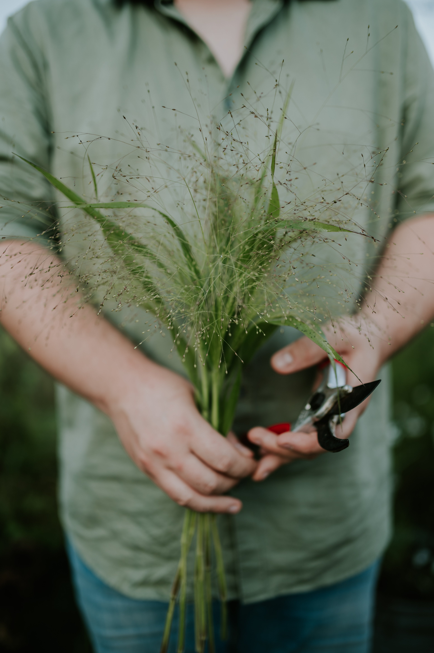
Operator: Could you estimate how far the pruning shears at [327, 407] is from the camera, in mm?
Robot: 583 millimeters
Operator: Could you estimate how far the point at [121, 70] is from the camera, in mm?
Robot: 717 millimeters
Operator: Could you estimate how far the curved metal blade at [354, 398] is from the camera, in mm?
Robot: 525 millimeters
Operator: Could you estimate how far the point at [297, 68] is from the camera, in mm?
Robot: 724 millimeters
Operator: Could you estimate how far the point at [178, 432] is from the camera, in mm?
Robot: 604 millimeters
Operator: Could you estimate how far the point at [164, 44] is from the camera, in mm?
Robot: 745 millimeters
